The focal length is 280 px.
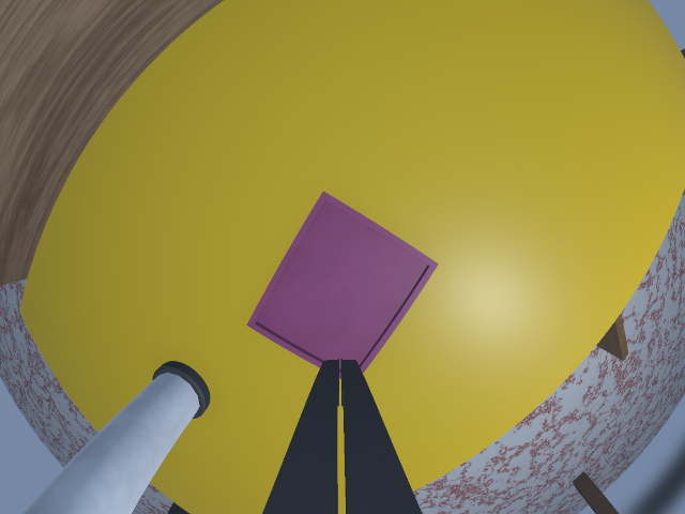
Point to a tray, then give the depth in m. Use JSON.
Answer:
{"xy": [340, 287], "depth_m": 0.302}

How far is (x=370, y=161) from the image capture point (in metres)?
0.287

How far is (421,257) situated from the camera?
0.289m

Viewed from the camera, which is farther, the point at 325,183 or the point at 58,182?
the point at 58,182

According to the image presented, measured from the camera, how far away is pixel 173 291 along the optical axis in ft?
1.013

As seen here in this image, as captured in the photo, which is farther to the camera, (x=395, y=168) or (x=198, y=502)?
(x=198, y=502)

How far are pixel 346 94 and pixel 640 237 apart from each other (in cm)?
54.4

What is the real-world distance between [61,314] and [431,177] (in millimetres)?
643

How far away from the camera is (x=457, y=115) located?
0.278m

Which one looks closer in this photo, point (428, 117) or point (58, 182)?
point (428, 117)

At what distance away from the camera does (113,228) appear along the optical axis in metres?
0.299

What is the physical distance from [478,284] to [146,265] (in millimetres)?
420

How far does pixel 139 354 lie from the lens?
323 millimetres

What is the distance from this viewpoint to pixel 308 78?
0.900ft

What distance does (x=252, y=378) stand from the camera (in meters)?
0.323

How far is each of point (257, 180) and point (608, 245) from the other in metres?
0.511

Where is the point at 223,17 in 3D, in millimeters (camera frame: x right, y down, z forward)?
(-163, -327, 259)

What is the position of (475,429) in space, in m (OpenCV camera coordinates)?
(0.202, 0.261, 0.334)
